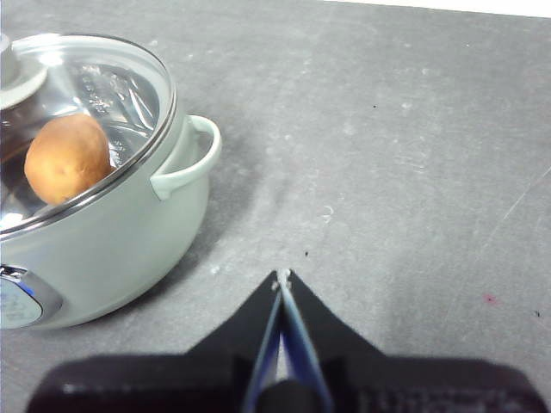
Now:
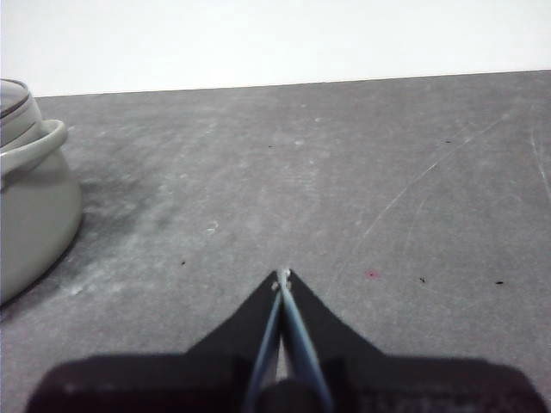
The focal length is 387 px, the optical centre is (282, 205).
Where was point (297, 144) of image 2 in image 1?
[404, 107]
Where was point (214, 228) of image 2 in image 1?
[330, 215]
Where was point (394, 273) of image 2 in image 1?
[511, 301]
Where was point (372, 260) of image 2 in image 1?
[490, 282]
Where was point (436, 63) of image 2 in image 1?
out of view
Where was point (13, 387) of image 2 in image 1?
hidden
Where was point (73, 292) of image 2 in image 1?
[212, 271]
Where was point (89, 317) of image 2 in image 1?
[233, 301]
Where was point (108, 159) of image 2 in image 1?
[204, 99]
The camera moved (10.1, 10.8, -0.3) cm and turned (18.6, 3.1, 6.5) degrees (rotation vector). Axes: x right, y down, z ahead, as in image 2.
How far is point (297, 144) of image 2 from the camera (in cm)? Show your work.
Match in image 1: (404, 107)
Lens distortion: small
Corrected for the turn = (404, 107) rotated by (-18.6, -3.1, -6.5) degrees = (373, 224)
Parallax in y = 224 − 144 = 80 px
Pixels from centre = 224 − 205 = 19 px
Depth = (focal length × move down − pixels from centre × move ahead) / parallax = (387 × 10.8 − 19 × (-0.3)) / 80 = (4179.6 − (-5.7)) / 80 = 4185.3 / 80 = 52.3 cm
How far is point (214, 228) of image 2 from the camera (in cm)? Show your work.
Match in image 1: (330, 215)
Lens distortion: small
Corrected for the turn = (330, 215) rotated by (-18.6, -3.1, -6.5) degrees = (319, 341)
Parallax in y = 341 − 228 = 113 px
Pixels from centre = 341 − 205 = 136 px
Depth = (focal length × move down − pixels from centre × move ahead) / parallax = (387 × 10.8 − 136 × (-0.3)) / 113 = (4179.6 − (-40.8)) / 113 = 4220.4 / 113 = 37.3 cm
